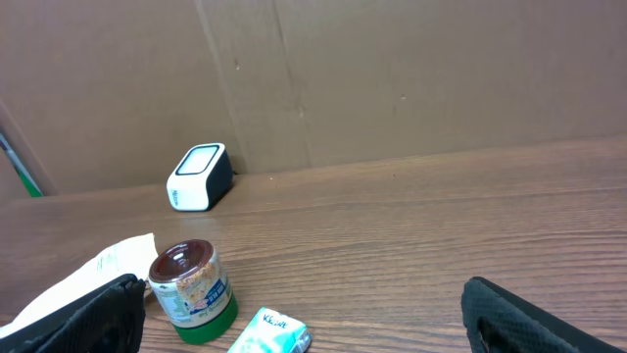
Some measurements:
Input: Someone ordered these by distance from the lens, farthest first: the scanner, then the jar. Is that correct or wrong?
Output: Correct
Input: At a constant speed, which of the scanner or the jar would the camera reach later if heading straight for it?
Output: The scanner
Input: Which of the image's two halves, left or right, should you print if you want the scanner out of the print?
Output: Right
